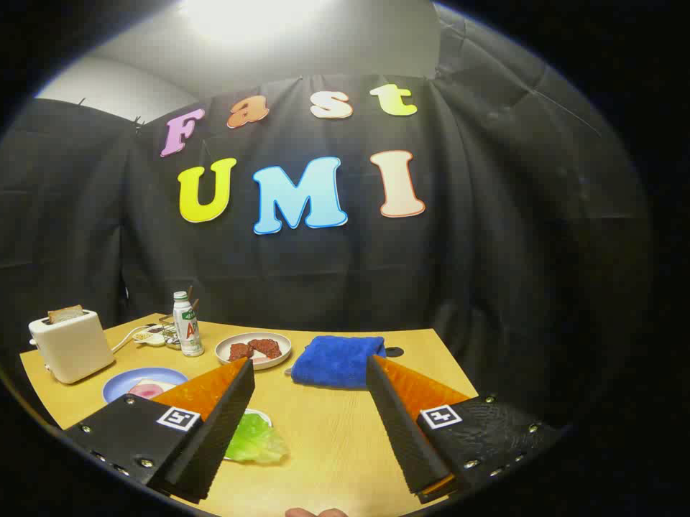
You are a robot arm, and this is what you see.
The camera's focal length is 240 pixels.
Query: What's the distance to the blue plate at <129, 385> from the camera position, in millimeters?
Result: I'd estimate 256 mm.
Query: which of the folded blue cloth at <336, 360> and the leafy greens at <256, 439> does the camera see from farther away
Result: Looks like the folded blue cloth.
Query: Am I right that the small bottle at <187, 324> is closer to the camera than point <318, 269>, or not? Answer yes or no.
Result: yes
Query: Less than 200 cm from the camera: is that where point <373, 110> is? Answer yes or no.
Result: yes
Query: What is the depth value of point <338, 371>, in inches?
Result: I'd say 15.5 in.
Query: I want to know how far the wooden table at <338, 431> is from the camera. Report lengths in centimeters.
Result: Maybe 26.6 cm.
